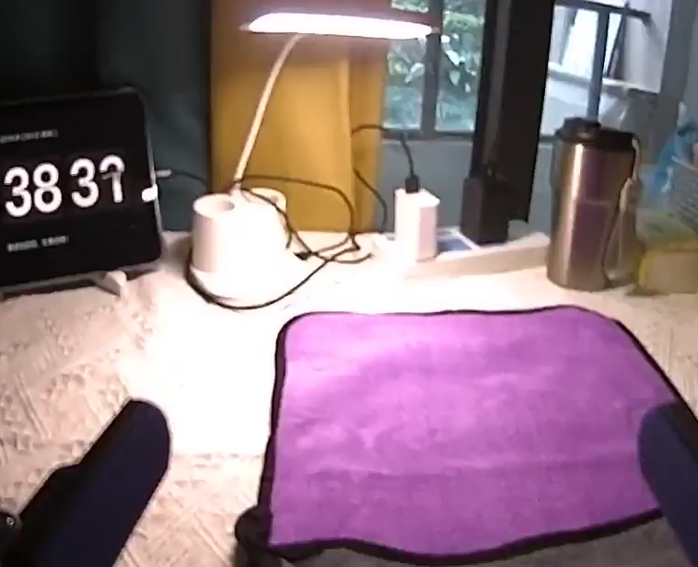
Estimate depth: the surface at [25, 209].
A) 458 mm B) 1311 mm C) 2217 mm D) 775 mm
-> A
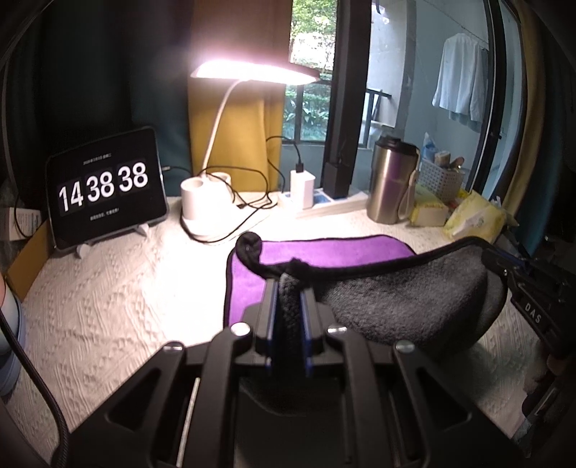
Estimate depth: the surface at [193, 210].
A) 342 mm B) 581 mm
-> A
